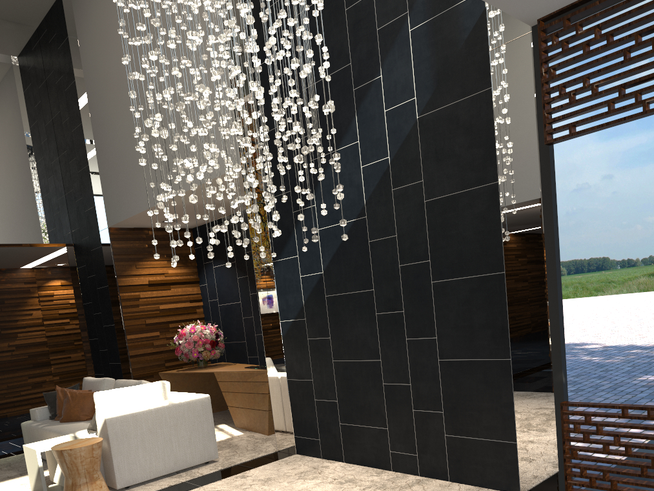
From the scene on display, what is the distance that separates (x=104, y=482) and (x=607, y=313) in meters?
3.92

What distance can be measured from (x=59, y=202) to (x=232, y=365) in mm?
3840

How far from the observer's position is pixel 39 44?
919cm

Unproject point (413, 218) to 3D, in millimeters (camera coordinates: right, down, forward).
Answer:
(617, -185, 4130)

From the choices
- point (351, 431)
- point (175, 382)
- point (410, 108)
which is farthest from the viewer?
point (175, 382)

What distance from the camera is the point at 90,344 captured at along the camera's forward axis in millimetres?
8716

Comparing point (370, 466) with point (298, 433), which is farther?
point (298, 433)

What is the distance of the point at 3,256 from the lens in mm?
9366

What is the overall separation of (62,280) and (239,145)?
880 centimetres

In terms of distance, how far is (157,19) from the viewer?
3.45 metres

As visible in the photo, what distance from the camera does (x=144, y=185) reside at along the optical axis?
7.05m

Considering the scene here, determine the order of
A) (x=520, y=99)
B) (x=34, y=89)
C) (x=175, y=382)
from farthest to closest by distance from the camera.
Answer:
(x=34, y=89) → (x=175, y=382) → (x=520, y=99)

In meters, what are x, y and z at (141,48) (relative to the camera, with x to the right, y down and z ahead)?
(-2.08, -2.14, 6.93)

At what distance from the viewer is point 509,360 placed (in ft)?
11.6

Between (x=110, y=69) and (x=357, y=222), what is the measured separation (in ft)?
15.1

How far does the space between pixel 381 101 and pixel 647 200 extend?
1.99 metres

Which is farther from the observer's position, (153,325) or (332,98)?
(153,325)

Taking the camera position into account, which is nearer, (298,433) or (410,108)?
(410,108)

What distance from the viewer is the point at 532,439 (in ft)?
11.2

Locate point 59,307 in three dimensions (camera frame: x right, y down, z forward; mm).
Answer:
(-5421, 1227, 11283)

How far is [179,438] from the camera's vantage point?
4893 millimetres

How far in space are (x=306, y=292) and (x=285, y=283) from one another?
1.01ft

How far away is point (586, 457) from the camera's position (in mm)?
3062
